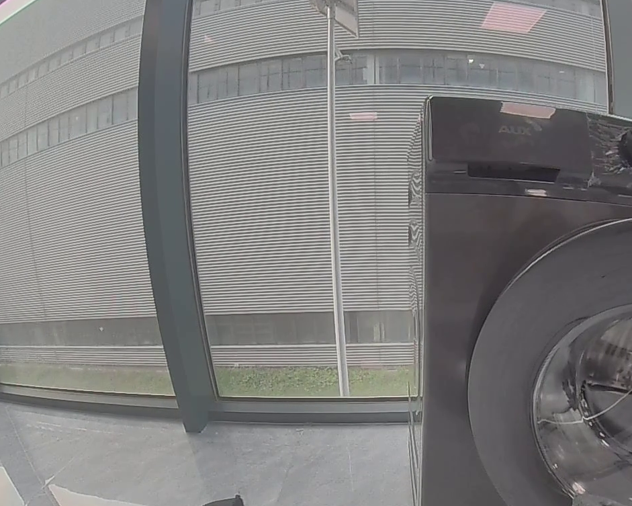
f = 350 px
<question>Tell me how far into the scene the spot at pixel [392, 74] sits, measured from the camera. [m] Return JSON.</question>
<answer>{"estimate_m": 1.018}</answer>
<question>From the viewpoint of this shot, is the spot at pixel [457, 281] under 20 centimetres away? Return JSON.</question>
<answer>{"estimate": false}</answer>
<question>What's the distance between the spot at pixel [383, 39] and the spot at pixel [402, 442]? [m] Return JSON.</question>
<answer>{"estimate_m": 1.249}</answer>
